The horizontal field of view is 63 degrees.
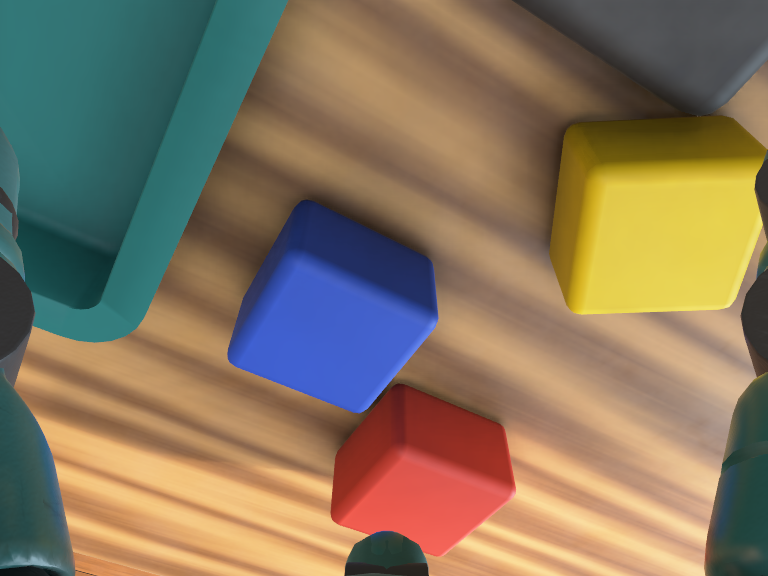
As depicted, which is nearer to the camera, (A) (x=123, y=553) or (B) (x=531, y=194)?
(B) (x=531, y=194)

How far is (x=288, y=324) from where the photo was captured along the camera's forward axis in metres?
0.322

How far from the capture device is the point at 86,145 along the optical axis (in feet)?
1.063

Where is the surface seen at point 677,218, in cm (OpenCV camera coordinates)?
(13.2, -3.1, 28.4)

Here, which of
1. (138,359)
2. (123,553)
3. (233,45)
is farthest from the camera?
(123,553)

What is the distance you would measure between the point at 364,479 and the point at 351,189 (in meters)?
0.188

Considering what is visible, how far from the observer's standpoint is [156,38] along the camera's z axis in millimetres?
291

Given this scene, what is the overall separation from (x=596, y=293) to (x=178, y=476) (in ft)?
1.175

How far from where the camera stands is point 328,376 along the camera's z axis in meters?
0.344

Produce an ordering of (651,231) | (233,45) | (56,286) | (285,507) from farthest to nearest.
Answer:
(285,507) > (56,286) > (651,231) > (233,45)

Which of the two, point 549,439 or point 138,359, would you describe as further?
point 549,439

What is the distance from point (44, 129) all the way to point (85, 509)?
347 mm

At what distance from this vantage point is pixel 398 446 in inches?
15.17

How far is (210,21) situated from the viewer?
23.7 centimetres

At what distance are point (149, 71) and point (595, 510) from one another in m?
0.463

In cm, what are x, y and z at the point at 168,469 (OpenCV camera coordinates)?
(-16.9, 14.2, 49.3)

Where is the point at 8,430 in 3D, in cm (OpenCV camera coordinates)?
(-3.8, 1.4, 6.4)

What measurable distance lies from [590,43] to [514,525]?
409mm

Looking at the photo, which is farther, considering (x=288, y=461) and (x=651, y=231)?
(x=288, y=461)

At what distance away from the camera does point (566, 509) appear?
1.713 feet

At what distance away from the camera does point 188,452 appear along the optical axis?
48.0 cm

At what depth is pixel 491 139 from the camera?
0.323m

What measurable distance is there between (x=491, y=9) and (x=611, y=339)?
223mm
